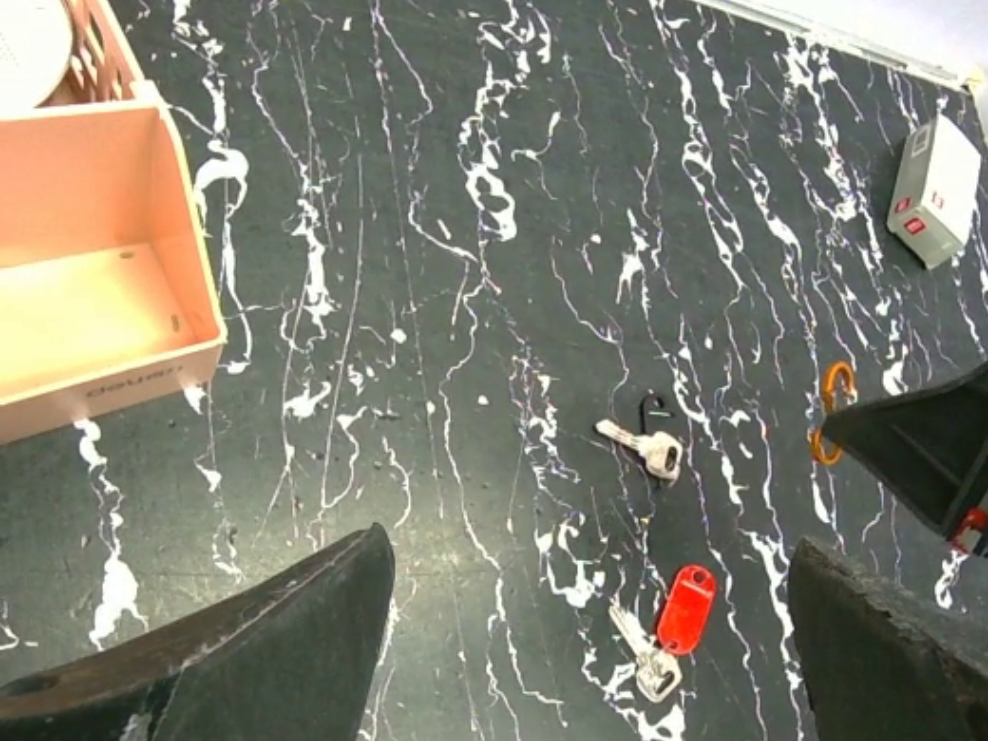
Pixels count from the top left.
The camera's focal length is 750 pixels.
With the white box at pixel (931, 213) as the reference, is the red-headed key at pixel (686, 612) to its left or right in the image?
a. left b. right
a
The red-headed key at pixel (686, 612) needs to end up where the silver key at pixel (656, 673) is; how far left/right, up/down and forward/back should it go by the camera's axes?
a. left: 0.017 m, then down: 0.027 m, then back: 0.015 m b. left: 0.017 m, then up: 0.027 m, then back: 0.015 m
a
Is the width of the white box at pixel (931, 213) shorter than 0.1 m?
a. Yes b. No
a
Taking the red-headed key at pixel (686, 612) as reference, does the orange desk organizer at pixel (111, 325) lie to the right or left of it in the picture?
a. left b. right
a
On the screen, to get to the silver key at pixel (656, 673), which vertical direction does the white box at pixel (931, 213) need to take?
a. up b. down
b
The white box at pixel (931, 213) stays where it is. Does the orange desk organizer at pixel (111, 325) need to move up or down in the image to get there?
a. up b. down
a
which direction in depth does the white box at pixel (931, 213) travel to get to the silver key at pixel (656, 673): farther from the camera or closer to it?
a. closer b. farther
a
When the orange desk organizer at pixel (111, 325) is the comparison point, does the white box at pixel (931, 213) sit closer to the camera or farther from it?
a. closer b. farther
b
